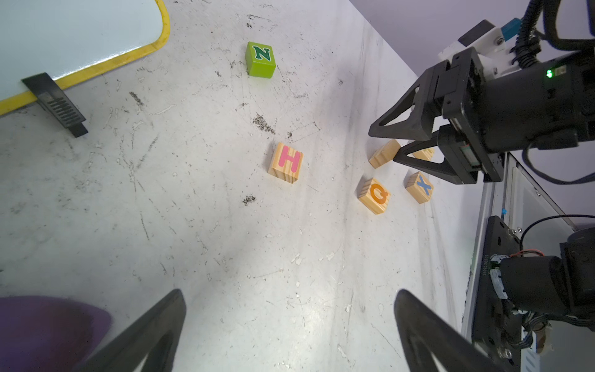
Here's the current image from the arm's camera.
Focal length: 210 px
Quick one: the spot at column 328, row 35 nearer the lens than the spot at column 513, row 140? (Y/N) N
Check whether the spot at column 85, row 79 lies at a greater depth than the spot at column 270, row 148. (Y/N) N
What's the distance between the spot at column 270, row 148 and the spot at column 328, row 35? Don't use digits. twenty-four centimetres
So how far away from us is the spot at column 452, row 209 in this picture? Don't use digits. thirty-three centimetres
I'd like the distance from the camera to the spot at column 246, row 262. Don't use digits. eighteen centimetres
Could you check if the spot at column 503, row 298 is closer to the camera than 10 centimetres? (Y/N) N
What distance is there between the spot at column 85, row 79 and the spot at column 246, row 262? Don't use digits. eighteen centimetres
